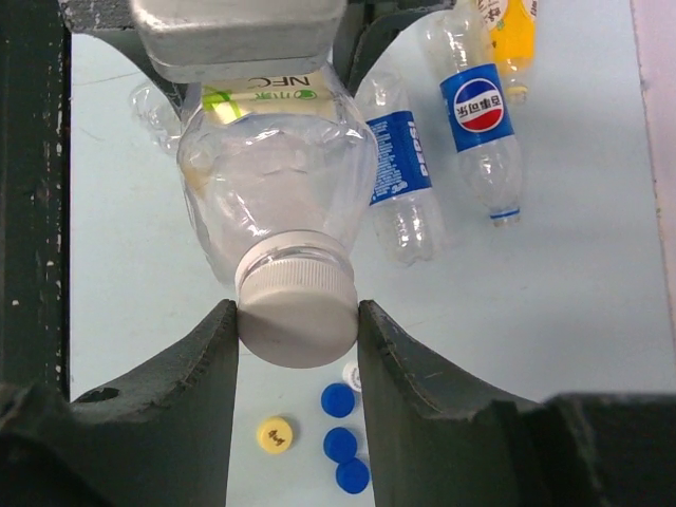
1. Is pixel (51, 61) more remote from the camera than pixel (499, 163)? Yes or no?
No.
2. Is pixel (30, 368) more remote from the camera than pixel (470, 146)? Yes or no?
No.
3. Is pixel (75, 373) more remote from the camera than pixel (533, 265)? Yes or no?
No.
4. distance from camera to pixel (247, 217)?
Estimated at 15.1 cm.
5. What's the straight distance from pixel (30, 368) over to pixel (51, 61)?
25.1 cm
